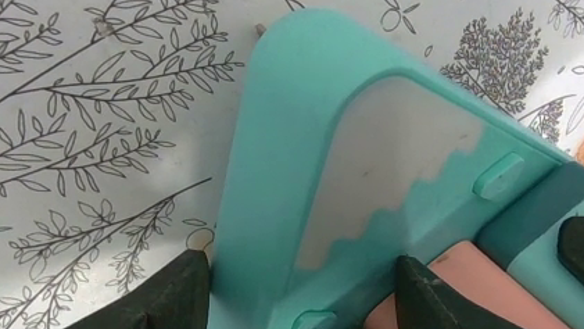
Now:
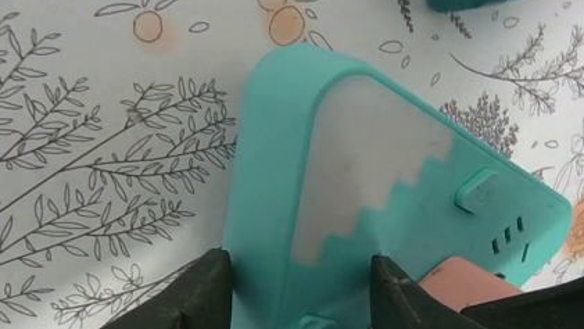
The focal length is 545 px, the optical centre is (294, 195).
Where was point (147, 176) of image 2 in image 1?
[119, 101]
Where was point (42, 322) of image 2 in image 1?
[0, 262]
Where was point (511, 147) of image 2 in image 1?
[535, 73]
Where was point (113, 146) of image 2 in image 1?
[76, 65]
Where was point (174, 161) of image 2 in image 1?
[152, 84]
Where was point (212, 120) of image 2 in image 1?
[200, 34]
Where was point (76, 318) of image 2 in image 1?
[40, 257]
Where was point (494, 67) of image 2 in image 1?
out of view
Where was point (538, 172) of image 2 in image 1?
[558, 101]
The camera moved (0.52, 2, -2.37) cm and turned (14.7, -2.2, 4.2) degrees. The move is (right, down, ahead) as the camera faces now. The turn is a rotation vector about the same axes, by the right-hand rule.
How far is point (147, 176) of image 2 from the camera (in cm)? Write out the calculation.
Same point in image 1: (119, 101)
Lens distortion: small
Corrected for the turn = (119, 101) rotated by (-14.7, 2.2, -4.2) degrees = (142, 254)
Shift in y = 254 - 176 = 78 px
Pixels from centre = 254 - 195 = 59 px
Depth = (focal length * move down - pixels from centre * move ahead) / shift = (545 * 2 - 59 * (-2.37)) / 78 = (1090 - (-139.83)) / 78 = 1229.83 / 78 = 15.8 cm
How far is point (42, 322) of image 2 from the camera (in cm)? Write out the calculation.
Same point in image 1: (0, 262)
Lens distortion: small
Corrected for the turn = (0, 262) rotated by (-14.7, 2.2, -4.2) degrees = (18, 431)
Shift in y = 431 - 322 = 109 px
Pixels from centre = 431 - 195 = 236 px
Depth = (focal length * move down - pixels from centre * move ahead) / shift = (545 * 2 - 236 * (-2.37)) / 109 = (1090 - (-559.32)) / 109 = 1649.32 / 109 = 15.1 cm
